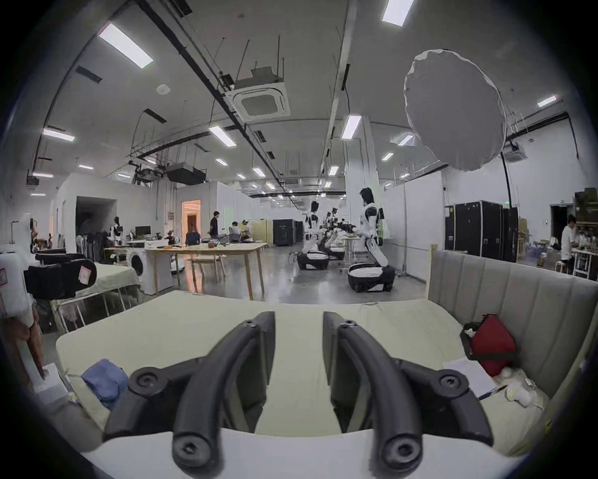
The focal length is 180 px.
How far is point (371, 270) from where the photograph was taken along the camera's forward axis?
7.846 feet

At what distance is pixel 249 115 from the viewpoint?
2852 mm

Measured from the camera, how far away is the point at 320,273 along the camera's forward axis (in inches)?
145.03

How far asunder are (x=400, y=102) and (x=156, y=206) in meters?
10.28

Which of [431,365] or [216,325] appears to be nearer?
[431,365]

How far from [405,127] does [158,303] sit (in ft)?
28.18

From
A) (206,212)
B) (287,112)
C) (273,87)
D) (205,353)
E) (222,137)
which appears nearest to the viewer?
(205,353)

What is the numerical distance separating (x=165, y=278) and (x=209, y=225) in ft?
15.59

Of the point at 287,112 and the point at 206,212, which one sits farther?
the point at 206,212

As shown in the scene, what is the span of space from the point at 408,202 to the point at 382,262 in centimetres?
134.7

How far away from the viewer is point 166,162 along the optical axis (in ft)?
18.49

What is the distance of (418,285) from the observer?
2386mm

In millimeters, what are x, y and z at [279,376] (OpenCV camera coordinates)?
(-65, 460, 477)

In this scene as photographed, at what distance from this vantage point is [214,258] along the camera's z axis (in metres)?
2.99

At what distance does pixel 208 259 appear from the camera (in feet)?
9.65

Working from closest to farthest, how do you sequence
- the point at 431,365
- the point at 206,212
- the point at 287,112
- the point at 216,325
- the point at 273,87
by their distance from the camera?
the point at 431,365, the point at 216,325, the point at 273,87, the point at 287,112, the point at 206,212

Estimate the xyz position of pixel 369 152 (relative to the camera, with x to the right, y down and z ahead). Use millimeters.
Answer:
(2478, -3065, 5430)

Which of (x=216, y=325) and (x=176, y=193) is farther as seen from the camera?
(x=176, y=193)

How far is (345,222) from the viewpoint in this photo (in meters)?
2.37

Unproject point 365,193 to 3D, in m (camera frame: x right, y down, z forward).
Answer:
(0.987, -0.696, 2.466)

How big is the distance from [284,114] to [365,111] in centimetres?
376.3

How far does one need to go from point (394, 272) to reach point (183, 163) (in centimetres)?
712.8

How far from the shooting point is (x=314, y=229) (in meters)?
3.85
